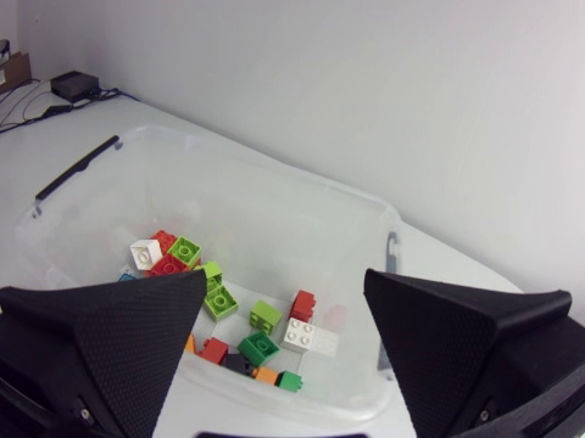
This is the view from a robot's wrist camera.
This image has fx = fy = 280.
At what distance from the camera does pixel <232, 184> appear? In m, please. 0.268m
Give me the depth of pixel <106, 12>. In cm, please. 54.3cm
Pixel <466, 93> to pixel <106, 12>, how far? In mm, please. 1001mm
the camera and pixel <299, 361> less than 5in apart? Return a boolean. false
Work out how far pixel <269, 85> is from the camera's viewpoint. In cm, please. 50.0cm
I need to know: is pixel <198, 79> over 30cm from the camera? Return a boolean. true
